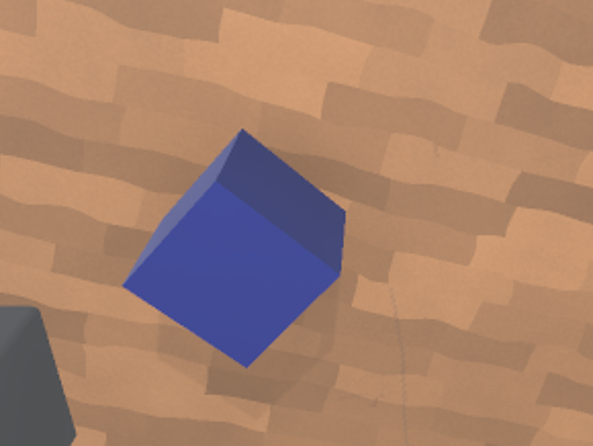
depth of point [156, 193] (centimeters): 16.2
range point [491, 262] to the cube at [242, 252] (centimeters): 6.0
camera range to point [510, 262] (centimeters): 16.1
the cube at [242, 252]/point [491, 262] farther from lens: point [491, 262]
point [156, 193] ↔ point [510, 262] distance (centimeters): 7.8
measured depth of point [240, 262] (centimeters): 13.5
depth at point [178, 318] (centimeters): 14.1
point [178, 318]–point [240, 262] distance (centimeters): 1.7
